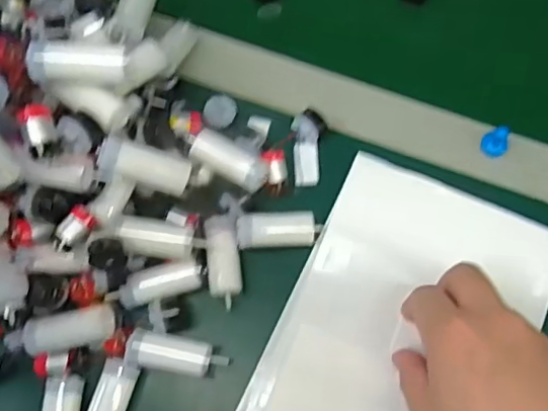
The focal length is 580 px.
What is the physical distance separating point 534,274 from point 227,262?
0.640ft

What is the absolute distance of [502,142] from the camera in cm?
38.4

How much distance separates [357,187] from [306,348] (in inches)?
4.31

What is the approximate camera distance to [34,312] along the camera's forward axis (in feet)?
1.207

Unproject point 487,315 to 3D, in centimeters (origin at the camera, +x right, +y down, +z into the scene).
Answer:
(10.7, 5.5, 27.4)

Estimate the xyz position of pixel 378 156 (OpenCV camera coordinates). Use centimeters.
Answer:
(7.3, -3.3, 38.8)

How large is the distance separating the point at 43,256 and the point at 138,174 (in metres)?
0.075

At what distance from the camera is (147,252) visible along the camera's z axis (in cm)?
36.3

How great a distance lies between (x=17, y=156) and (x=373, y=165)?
20.9cm

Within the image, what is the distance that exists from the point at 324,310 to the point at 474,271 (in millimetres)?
100

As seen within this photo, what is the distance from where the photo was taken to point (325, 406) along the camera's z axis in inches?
13.78

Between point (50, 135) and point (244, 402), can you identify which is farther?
point (244, 402)

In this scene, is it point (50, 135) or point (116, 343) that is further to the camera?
point (116, 343)

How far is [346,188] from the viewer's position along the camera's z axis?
38.4 centimetres

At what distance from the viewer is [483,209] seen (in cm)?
36.3

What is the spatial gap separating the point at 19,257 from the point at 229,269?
119 mm

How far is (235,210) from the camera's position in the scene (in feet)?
1.237

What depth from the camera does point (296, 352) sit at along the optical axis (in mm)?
359

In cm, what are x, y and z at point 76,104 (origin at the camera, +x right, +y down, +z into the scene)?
(-10.7, -5.6, 33.6)

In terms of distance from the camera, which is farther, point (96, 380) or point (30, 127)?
point (96, 380)

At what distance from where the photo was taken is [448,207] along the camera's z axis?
0.365 metres
